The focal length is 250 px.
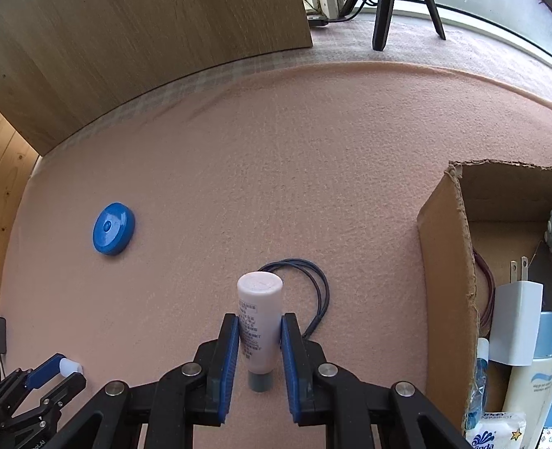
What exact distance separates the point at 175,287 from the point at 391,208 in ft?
0.534

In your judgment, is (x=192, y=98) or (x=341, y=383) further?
(x=192, y=98)

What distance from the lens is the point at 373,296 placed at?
0.467ft

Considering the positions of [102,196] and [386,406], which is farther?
[102,196]

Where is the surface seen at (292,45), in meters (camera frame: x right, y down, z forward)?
(0.023, -0.219, 0.252)

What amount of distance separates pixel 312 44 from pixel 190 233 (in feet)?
0.856

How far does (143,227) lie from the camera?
0.200 meters

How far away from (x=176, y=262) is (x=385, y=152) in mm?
179

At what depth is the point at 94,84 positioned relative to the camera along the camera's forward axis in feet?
0.859

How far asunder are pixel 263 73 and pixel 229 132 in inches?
3.39

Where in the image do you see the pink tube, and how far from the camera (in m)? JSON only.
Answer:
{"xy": [260, 312], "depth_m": 0.102}

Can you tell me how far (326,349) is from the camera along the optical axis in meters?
0.136

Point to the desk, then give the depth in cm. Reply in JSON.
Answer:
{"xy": [217, 176], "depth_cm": 20.0}

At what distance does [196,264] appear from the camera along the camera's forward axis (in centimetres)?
17.5

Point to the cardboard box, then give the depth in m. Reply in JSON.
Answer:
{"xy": [448, 258], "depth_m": 0.101}

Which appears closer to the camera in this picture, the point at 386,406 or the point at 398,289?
the point at 386,406

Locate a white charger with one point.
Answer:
(515, 320)

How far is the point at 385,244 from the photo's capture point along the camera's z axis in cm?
15.2

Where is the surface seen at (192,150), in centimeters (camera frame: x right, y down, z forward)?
(-7.5, -7.0, 21.9)

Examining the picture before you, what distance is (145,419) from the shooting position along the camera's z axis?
5.4cm

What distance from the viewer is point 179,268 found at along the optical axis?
0.579 feet
